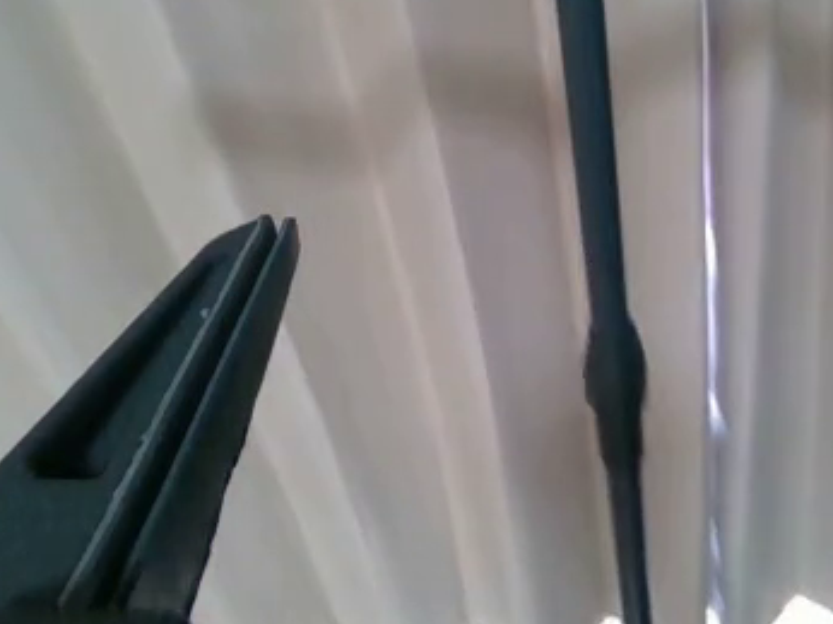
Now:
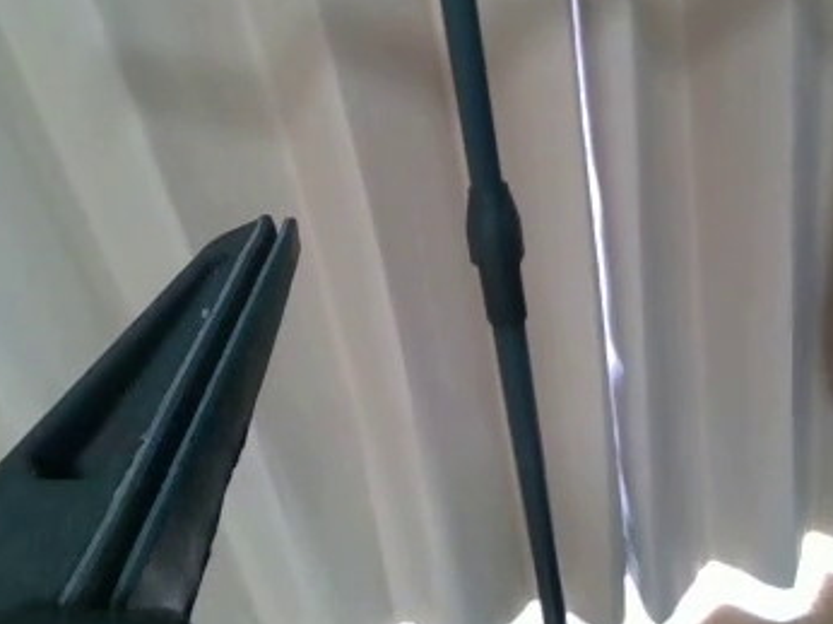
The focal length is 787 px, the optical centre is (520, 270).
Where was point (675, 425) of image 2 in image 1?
[776, 474]
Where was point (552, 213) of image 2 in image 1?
[662, 265]
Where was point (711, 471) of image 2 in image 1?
[810, 517]
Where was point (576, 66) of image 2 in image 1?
[702, 115]
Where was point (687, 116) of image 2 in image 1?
[823, 168]
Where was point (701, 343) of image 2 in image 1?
[814, 397]
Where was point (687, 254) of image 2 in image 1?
[808, 309]
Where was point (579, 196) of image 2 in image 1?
[693, 249]
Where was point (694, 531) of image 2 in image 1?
[786, 572]
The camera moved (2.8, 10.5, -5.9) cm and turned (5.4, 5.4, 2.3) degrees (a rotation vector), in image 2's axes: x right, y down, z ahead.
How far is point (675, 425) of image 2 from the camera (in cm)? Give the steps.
Same point in image 1: (776, 474)
Lens distortion: small
Corrected for the turn = (776, 474) rotated by (-5.4, -5.4, -2.3) degrees = (712, 540)
Shift in y = 540 - 425 = 115 px
Pixels from centre = 540 - 270 = 270 px
Depth = (focal length * move down - pixels from centre * move ahead) / shift = (787 * 10.5 - 270 * (-5.9)) / 115 = (8263.5 - (-1593)) / 115 = 9856.5 / 115 = 85.7 cm
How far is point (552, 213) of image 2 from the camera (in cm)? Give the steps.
Same point in image 1: (662, 265)
Lens distortion: small
Corrected for the turn = (662, 265) rotated by (-5.4, -5.4, -2.3) degrees = (588, 335)
Shift in y = 335 - 213 = 122 px
Pixels from centre = 335 - 270 = 65 px
Depth = (focal length * move down - pixels from centre * move ahead) / shift = (787 * 10.5 - 65 * (-5.9)) / 122 = (8263.5 - (-383.5)) / 122 = 8647 / 122 = 70.9 cm
